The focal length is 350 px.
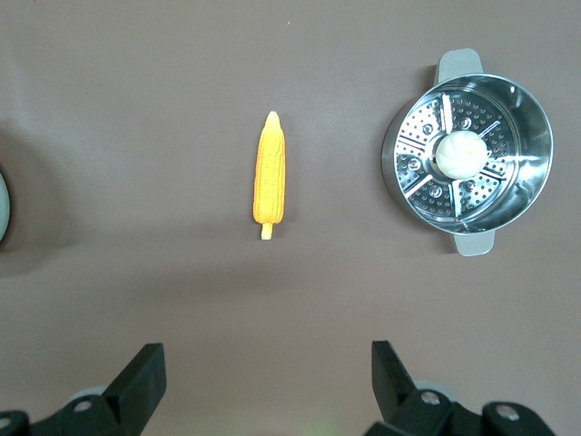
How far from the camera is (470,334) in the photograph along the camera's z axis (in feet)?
2.083

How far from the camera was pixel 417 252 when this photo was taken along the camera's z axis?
24.13 inches

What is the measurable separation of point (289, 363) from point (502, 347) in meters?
0.393

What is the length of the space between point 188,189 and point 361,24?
391mm

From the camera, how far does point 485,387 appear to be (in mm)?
649

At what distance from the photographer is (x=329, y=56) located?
568 mm

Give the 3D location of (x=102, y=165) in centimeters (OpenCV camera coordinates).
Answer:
(-32.4, -9.1, 59.3)

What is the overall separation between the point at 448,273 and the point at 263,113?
423 mm

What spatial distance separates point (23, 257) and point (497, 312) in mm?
853

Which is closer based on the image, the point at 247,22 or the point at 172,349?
the point at 247,22

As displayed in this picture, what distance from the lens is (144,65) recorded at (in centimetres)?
57.0

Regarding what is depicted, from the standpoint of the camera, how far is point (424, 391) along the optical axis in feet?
0.359

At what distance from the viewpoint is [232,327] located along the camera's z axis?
63.2cm

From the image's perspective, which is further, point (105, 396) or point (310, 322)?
point (310, 322)

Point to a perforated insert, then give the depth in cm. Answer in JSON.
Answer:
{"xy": [496, 145], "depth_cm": 58.0}

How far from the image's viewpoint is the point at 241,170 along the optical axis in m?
0.594

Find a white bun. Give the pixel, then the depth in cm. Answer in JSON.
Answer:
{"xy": [459, 153], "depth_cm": 54.7}

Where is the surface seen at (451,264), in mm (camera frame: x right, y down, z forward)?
(280, 80, 616)
